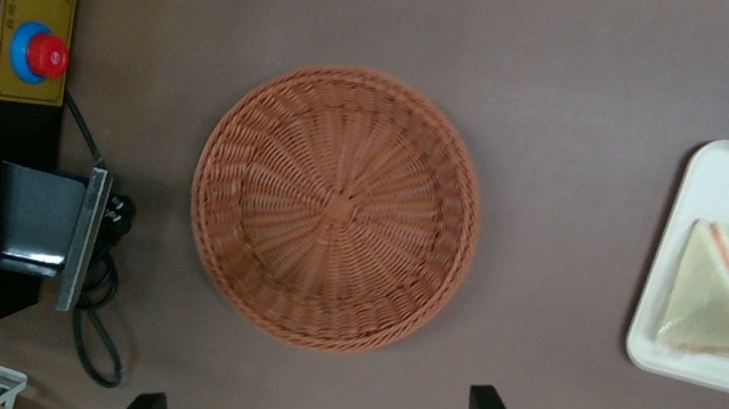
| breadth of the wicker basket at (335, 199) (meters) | 0.292 |
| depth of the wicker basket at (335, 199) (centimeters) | 56.5 |
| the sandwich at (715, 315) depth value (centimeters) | 57.6 |
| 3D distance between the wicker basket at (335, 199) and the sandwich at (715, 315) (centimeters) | 44.4 |
